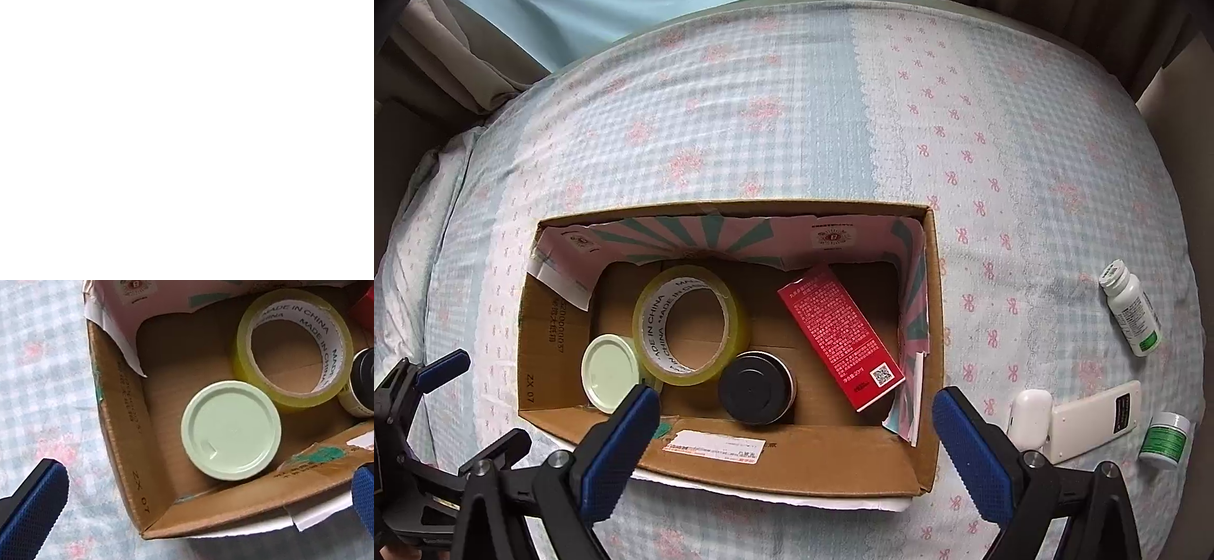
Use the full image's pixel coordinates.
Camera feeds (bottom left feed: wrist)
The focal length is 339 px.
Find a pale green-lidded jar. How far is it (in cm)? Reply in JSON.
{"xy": [230, 429], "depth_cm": 23.3}
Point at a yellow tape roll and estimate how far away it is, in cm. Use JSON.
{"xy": [294, 350], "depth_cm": 29.2}
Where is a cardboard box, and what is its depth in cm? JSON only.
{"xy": [327, 492], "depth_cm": 17.8}
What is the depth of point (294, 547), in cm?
25.0
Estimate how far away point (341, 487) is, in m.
0.178
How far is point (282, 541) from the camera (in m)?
0.251
